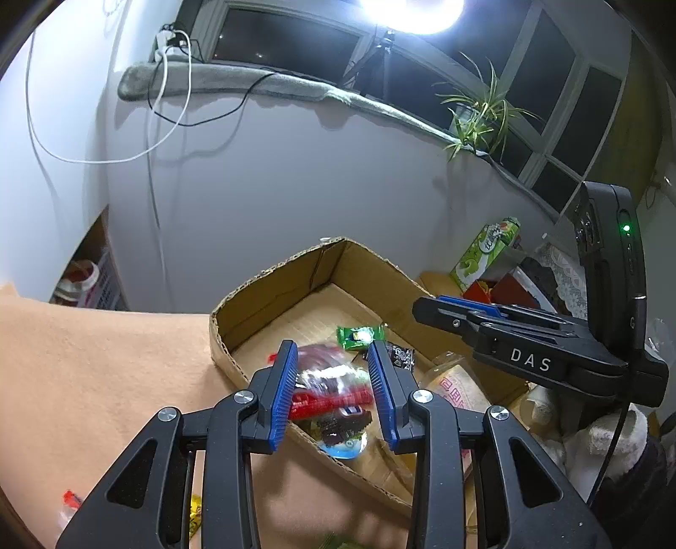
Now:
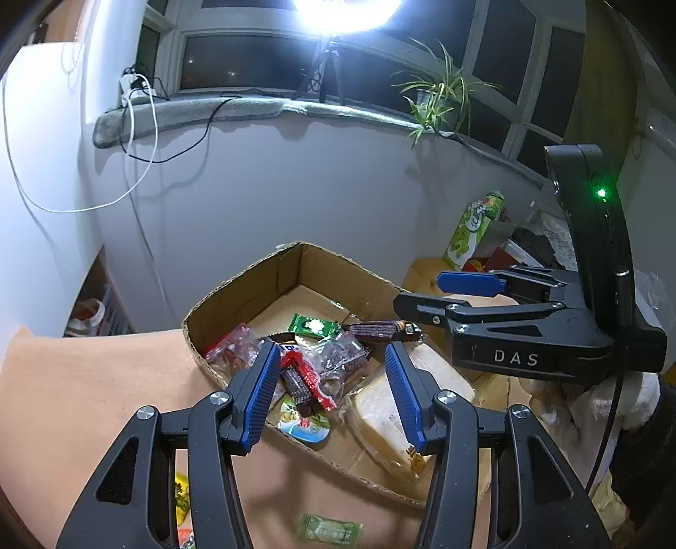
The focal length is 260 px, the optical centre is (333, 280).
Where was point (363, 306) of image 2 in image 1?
[398, 317]
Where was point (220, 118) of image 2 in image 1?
[259, 91]
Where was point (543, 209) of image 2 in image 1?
[552, 243]
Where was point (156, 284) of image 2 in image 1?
[157, 255]
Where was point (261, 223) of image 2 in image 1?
[280, 209]
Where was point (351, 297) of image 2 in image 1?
[388, 306]
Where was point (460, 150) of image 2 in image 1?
[489, 172]
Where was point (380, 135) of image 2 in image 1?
[417, 142]
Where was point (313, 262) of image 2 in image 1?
[353, 262]
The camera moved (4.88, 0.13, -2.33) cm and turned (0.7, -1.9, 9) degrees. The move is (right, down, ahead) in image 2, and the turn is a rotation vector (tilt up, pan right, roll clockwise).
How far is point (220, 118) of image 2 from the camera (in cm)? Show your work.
Match in image 1: (259, 91)
Lens distortion: too large to triangulate
Estimated depth ≈ 40.9 cm
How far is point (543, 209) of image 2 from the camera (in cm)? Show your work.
Match in image 1: (552, 243)
Lens distortion: too large to triangulate
Estimated depth ≈ 88.1 cm
